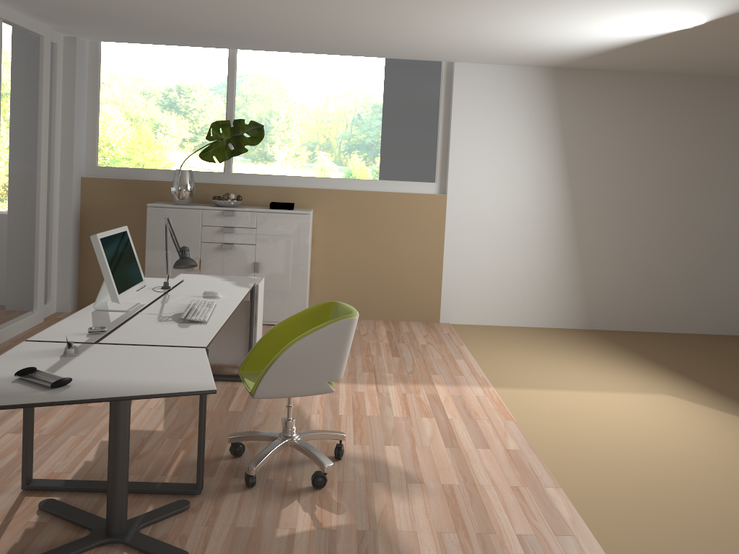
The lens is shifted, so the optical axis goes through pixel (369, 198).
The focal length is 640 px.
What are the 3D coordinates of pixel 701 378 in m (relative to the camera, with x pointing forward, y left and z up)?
(5.07, -2.65, -1.44)

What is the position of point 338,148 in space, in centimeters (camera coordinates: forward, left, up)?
(643, 31, 50)

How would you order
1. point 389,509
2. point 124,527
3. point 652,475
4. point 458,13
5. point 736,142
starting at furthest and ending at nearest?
point 736,142 > point 458,13 > point 652,475 > point 389,509 > point 124,527

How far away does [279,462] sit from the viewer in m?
3.27

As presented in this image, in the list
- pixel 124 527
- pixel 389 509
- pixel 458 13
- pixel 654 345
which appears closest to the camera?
pixel 124 527

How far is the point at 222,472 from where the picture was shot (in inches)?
123

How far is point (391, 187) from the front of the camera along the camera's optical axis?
6.44m

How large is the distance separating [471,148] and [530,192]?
2.47 feet

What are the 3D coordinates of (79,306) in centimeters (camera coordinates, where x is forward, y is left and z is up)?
(629, 288, -107)

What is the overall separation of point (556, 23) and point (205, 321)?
312cm

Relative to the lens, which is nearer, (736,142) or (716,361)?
(716,361)

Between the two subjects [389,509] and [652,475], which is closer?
[389,509]

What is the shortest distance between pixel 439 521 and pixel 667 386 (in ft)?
9.22

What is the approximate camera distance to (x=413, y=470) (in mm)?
3255

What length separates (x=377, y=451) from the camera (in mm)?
3459

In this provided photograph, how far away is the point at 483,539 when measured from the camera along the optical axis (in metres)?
2.67

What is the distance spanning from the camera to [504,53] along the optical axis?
18.7 feet

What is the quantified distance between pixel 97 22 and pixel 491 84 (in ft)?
11.9

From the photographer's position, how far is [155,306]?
11.7 ft

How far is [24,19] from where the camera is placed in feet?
16.9

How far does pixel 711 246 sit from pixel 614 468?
3933mm

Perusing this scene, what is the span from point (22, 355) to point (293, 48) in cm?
405
